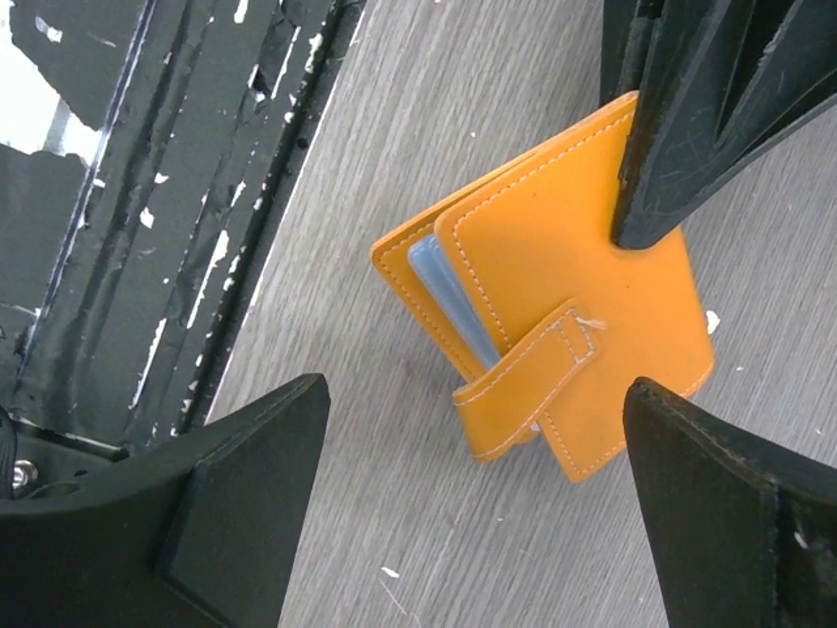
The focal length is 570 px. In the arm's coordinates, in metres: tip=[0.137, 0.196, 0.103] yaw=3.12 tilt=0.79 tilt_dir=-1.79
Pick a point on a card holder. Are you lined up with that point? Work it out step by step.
Card holder: at (560, 314)
Spot straight below the gripper: (469, 388)
Offset right in the picture ~ 0.027 m
Offset up in the picture ~ 0.019 m
Picture right, in the arm's axes = (cos(yaw), sin(yaw)) = (cos(3.12), sin(3.12)) = (-1.000, 0.022)
Picture up, in the arm's axes = (-sin(yaw), cos(yaw)) = (-0.022, -1.000)
Move = offset right * picture right + offset up * picture up = 0.027 * (-1.000, 0.022) + 0.019 * (-0.022, -1.000) = (-0.027, -0.018) m
Target = tip + move = (0.137, 0.196) + (-0.027, -0.018) = (0.110, 0.178) m
Length of the move = sqrt((-0.027)**2 + (-0.018)**2) = 0.032 m
Lined up (within 0.02 m)? 0.032 >= 0.02, so no
